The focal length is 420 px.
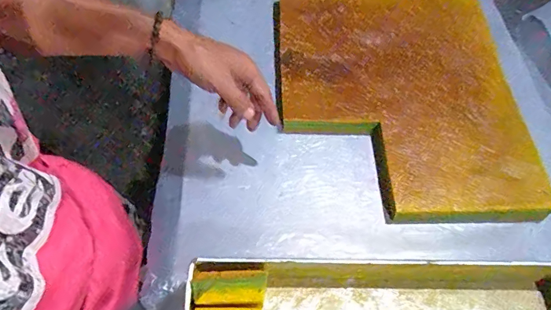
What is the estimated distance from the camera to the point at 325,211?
564 millimetres

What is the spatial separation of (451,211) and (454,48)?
1.051ft

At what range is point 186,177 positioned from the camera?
0.59 metres

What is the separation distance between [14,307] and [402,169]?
0.47 m

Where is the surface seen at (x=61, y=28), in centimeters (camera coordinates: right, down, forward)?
(-21.6, -12.7, 43.4)

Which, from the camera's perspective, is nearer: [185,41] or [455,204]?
[185,41]

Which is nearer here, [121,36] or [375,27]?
[121,36]

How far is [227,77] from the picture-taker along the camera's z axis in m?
0.47

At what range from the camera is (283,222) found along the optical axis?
21.71 inches

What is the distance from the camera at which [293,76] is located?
668 mm

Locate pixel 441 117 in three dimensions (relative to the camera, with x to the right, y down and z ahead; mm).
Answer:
(255, -56, 633)

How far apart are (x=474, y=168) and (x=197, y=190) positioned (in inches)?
15.49

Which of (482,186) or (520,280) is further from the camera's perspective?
(482,186)

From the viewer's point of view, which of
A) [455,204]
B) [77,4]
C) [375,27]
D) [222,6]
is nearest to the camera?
[77,4]

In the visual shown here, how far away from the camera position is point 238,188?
58.4cm

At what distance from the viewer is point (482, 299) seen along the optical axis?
1.667 feet

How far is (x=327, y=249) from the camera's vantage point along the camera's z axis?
53.0 cm

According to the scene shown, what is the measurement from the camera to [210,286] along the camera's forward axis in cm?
44.0

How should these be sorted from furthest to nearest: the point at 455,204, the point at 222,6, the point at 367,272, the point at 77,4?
the point at 222,6, the point at 455,204, the point at 367,272, the point at 77,4

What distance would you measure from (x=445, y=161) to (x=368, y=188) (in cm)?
11.6

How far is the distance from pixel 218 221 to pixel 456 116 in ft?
1.29

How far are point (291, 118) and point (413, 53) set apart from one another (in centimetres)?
25.5

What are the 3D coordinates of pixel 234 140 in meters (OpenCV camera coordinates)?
(-0.061, -0.021, 0.622)
